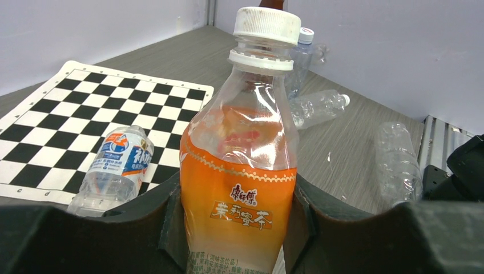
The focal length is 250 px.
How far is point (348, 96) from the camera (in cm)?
64.7
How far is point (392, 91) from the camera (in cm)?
64.7
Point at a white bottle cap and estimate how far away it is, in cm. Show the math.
Location: (266, 24)
Endpoints: (236, 19), (299, 29)
Apparent size = sqrt((299 - 236)^2 + (29 - 19)^2) = 64 px
Actual size: about 2.7 cm
Depth = focal length * actual size / apparent size = 250 * 2.7 / 64 = 10.5 cm
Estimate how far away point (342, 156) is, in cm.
48.4
